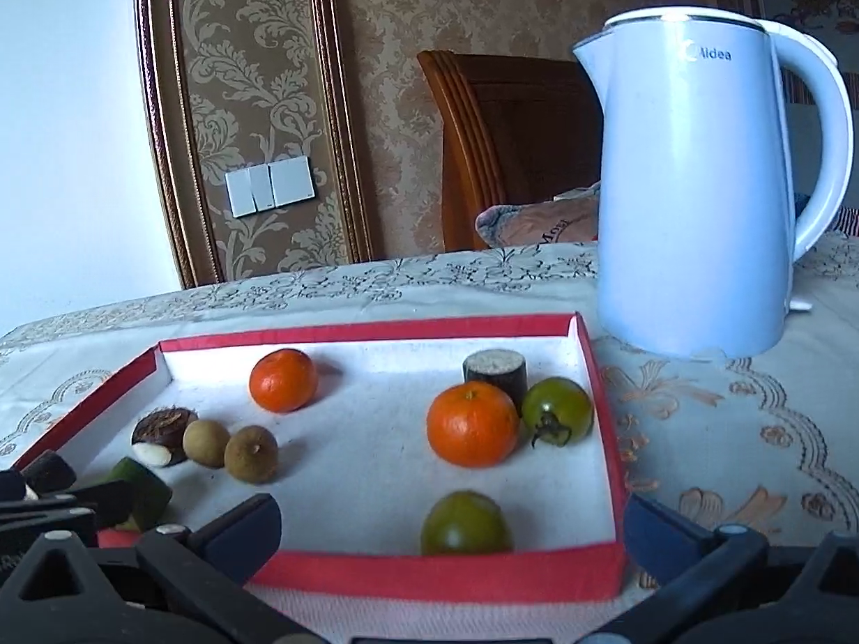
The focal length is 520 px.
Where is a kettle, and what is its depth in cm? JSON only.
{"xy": [701, 237], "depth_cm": 29.7}
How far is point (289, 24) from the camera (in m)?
0.847
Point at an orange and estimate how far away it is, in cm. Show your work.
Location: (473, 419)
Opposite edges: (426, 424), (519, 424)
Size in the image = 519 − 426 = 93 px
Actual size ≈ 4.3 cm
Distance = focal length × actual size / size in the image = 520 × 4.3 / 93 = 24.0 cm
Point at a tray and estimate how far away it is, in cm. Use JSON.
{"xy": [360, 479], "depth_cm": 24.9}
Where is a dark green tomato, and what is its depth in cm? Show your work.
Location: (558, 412)
Opposite edges: (525, 423), (590, 399)
Size in the image = √((590 − 525)² + (423 − 399)²) = 69 px
Actual size ≈ 3.3 cm
Distance = focal length × actual size / size in the image = 520 × 3.3 / 69 = 24.9 cm
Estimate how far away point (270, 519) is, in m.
0.113
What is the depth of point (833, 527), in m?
0.171
